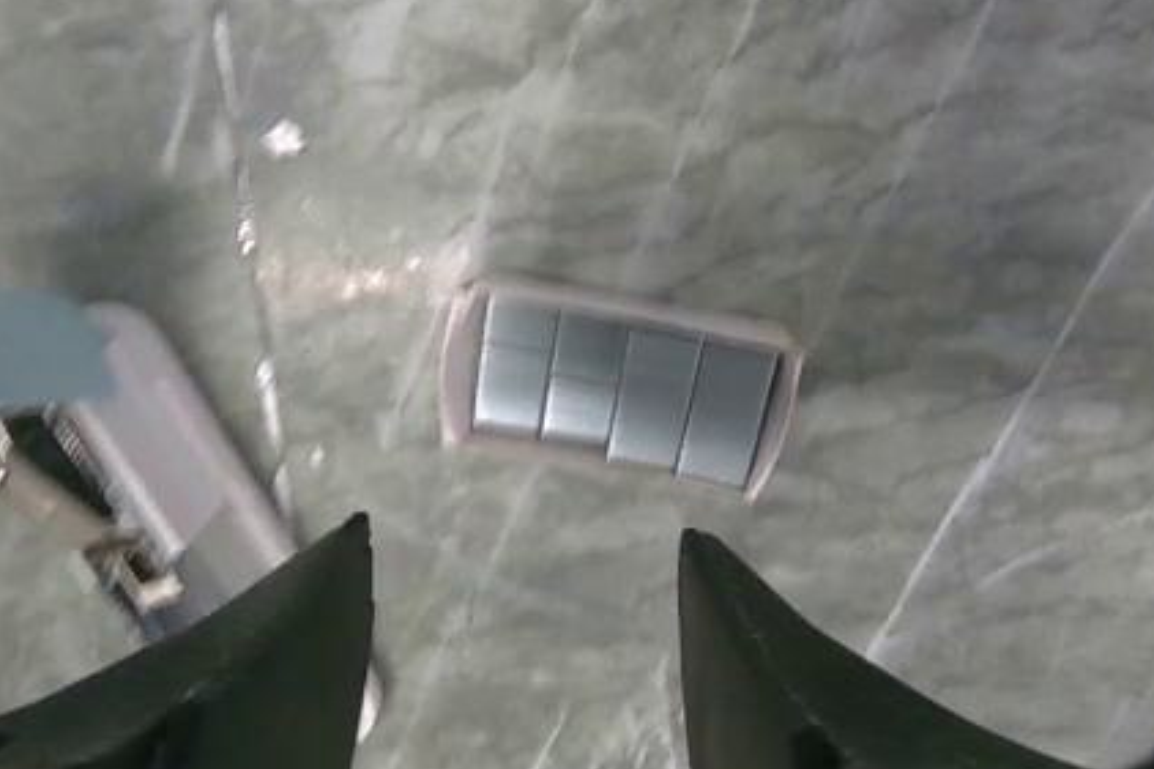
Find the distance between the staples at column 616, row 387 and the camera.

192 millimetres.

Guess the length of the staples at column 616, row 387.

64 millimetres.

